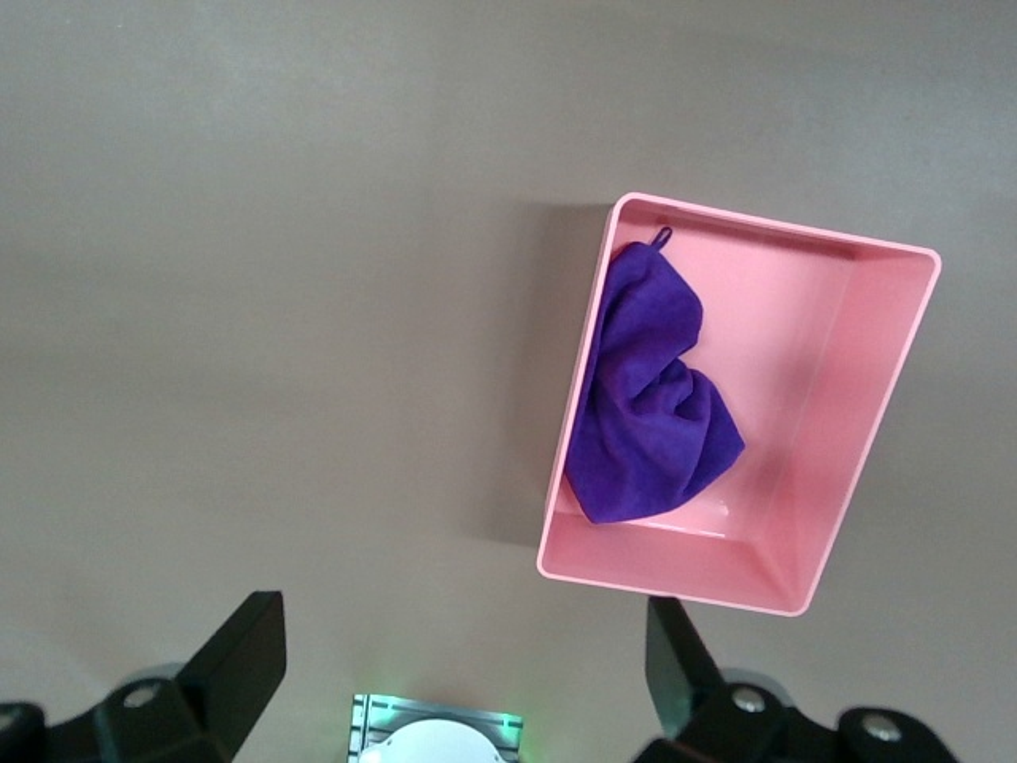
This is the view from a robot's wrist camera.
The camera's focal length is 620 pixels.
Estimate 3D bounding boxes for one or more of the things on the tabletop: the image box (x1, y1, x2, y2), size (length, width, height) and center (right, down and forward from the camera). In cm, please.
pink plastic bin: [537, 194, 941, 615]; [32.6, 23.7, 9.4]; [17.4, 2.4, 53.4] cm

